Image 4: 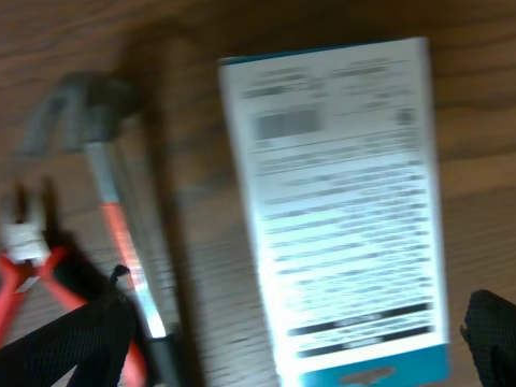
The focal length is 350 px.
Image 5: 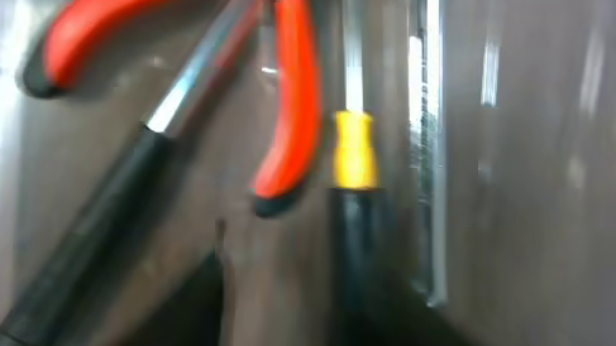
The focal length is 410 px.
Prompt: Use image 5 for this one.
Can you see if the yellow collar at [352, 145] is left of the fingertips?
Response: No.

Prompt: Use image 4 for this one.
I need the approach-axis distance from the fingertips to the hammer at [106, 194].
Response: Close to 40 millimeters.

